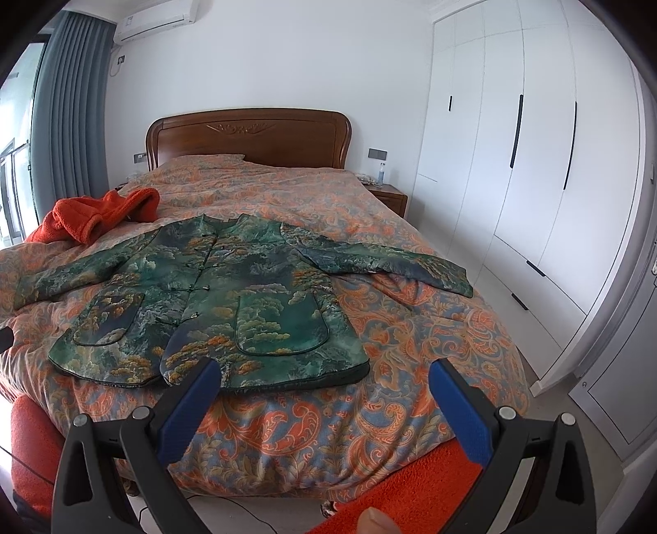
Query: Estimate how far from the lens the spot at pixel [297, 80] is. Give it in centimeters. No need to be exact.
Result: 156 centimeters
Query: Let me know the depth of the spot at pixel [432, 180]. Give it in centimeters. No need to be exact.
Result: 200 centimeters
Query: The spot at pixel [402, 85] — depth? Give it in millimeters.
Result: 1721 millimeters
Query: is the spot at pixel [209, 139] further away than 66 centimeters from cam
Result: yes
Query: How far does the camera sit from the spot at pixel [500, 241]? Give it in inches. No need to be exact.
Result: 51 inches
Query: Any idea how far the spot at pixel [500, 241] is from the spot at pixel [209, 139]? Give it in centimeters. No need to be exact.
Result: 225 centimeters
